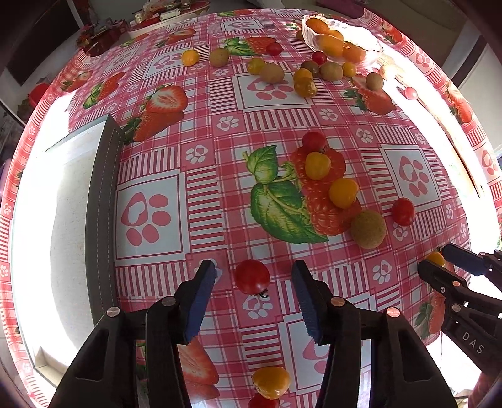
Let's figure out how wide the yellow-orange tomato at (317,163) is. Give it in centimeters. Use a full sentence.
The yellow-orange tomato at (317,163) is roughly 1.8 centimeters across.
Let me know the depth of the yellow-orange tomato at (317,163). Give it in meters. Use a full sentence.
From the lens, the yellow-orange tomato at (317,163) is about 0.128 meters away.
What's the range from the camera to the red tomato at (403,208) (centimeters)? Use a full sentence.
In this image, the depth of the red tomato at (403,208) is roughly 11.6 centimeters.
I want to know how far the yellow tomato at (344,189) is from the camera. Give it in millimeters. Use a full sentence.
The yellow tomato at (344,189) is at a depth of 122 millimeters.
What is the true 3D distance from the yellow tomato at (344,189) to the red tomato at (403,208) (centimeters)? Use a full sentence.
The yellow tomato at (344,189) and the red tomato at (403,208) sit about 5.5 centimeters from each other.
